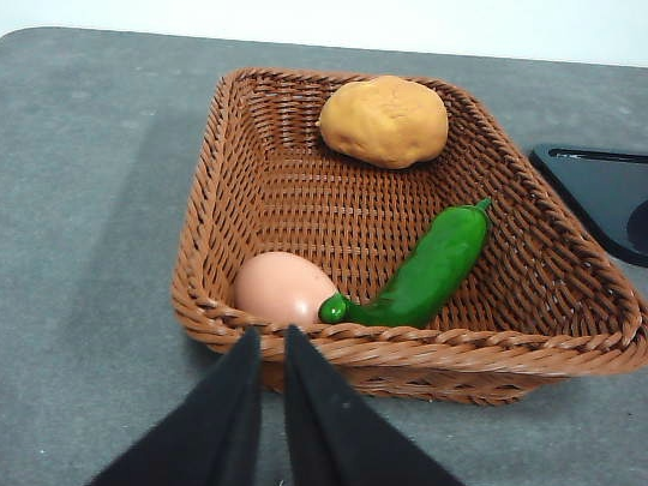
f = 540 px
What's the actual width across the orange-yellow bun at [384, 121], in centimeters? 6.5 centimeters
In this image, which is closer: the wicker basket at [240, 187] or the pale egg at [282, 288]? The pale egg
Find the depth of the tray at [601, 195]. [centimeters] 43.0 centimeters
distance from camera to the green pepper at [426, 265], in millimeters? 281 millimeters
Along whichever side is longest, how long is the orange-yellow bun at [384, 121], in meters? 0.092 meters
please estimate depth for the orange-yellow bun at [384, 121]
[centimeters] 37.8 centimeters
